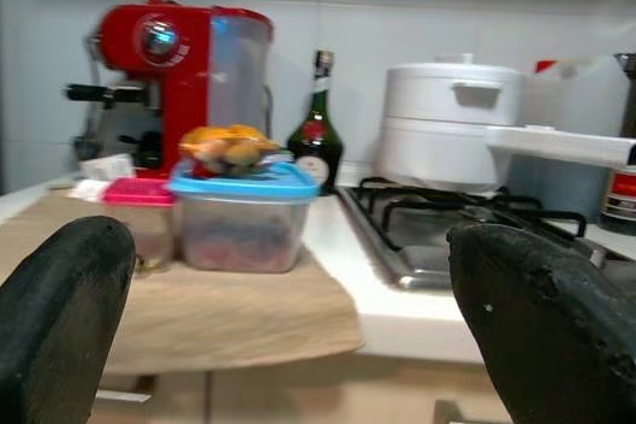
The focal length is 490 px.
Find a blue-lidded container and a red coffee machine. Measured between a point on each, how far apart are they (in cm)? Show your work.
Blue-lidded container: pixel (243, 215), depth ≈ 39.4 cm
Red coffee machine: pixel (172, 78), depth ≈ 68.1 cm
Offset across the image ≈ 20.6 cm
Depth offset = 68.1 − 39.4 = 28.7 cm
Total distance = √(offset across the image² + depth offset²) = √(20.6² + 28.7²) = 35.3 cm
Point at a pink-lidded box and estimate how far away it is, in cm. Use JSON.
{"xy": [137, 198], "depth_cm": 39.0}
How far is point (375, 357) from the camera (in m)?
0.376
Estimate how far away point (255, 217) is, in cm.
39.5
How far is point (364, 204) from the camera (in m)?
0.736
